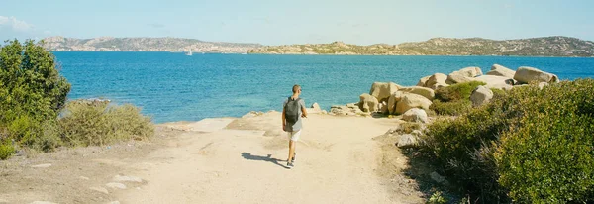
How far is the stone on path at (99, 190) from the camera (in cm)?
789.5
